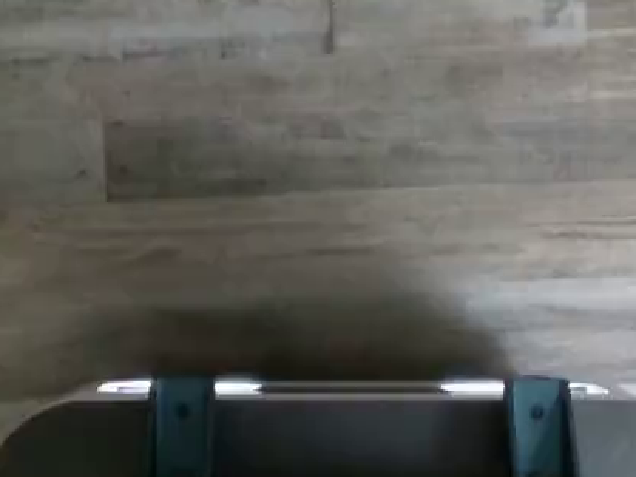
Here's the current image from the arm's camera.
Of the spot at (x=125, y=341) and the spot at (x=331, y=445), the camera is closer to the spot at (x=331, y=445).
Along the camera's viewing axis, the spot at (x=554, y=39) is 97.2 cm out.
A straight line from the spot at (x=554, y=39) to the spot at (x=331, y=445) would be 53.8 cm long.
Along the camera's viewing axis, the spot at (x=193, y=167) is 96.0 cm out.
Looking through the camera, the spot at (x=13, y=94) is about 95.9 cm away.
